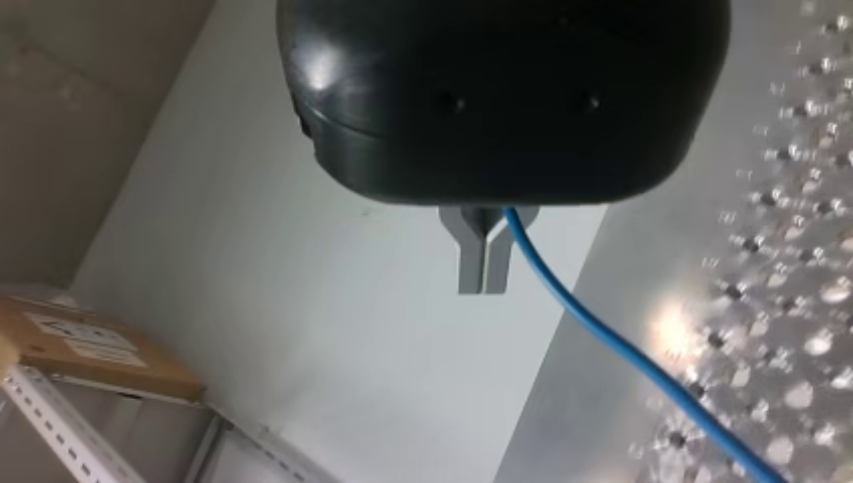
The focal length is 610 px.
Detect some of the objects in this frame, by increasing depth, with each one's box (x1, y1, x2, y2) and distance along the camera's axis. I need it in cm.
- perforated metal sheet: [497, 0, 853, 483], 23.5 cm
- metal shelving rack: [2, 366, 143, 483], 93.5 cm
- cardboard box: [0, 296, 203, 400], 127.9 cm

